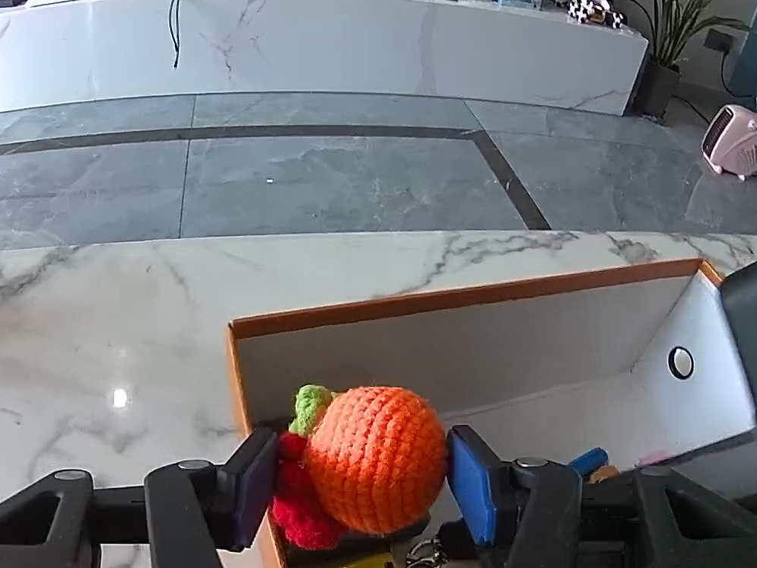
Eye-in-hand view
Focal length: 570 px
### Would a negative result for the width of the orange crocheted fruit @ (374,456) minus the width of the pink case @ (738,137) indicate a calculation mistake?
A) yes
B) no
B

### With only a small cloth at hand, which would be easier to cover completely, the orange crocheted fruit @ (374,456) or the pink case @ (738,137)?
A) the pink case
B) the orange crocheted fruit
B

